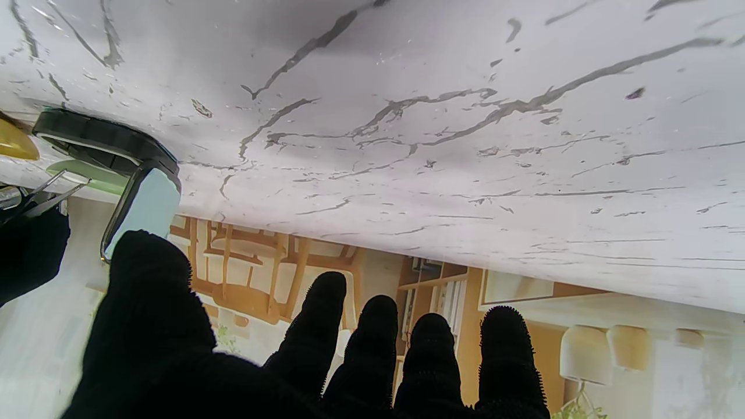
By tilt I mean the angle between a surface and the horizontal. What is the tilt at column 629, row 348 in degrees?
87
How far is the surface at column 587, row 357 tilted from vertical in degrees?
3
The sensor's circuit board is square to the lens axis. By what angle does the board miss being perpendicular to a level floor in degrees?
14
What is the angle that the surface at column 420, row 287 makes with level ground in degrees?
81
